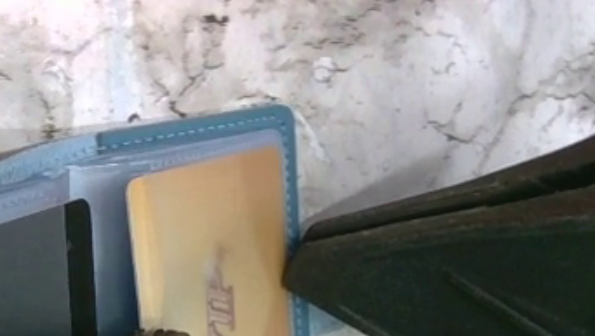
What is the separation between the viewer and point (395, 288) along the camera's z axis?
0.569 feet

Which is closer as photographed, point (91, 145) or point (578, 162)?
point (91, 145)

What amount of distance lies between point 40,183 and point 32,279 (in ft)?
0.060

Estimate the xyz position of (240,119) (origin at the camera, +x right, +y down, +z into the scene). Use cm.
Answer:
(-1.4, -1.1, 17.8)

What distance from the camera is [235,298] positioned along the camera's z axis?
0.174 m

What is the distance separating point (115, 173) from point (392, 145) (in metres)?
0.098

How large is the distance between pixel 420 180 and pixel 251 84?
7.6cm

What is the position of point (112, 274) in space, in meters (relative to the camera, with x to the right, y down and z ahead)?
(-0.038, 0.022, 0.151)

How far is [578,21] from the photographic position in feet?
0.998

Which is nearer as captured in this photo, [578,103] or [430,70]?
[430,70]

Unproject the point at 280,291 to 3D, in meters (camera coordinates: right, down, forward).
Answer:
(-0.004, 0.031, 0.186)

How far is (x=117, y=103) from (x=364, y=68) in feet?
0.266

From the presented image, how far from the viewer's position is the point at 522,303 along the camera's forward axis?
0.553 ft

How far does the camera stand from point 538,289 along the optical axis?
167mm

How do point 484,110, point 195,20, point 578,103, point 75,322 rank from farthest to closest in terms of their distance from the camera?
1. point 578,103
2. point 484,110
3. point 195,20
4. point 75,322

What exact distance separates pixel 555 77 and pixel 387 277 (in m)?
0.152

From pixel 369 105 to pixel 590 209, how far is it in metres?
0.073

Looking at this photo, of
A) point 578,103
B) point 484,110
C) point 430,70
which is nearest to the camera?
point 430,70

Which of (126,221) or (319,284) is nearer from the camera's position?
(126,221)

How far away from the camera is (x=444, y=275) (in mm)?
170

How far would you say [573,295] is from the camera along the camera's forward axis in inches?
6.54

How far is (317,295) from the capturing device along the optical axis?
17.8cm

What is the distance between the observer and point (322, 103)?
201mm
